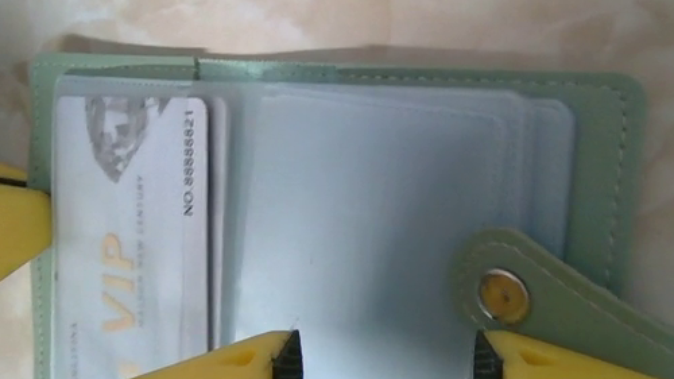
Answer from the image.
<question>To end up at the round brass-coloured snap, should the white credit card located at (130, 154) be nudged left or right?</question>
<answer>right</answer>
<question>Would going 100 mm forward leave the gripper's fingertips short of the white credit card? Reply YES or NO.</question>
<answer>NO</answer>
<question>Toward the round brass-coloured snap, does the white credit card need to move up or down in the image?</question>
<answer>down</answer>
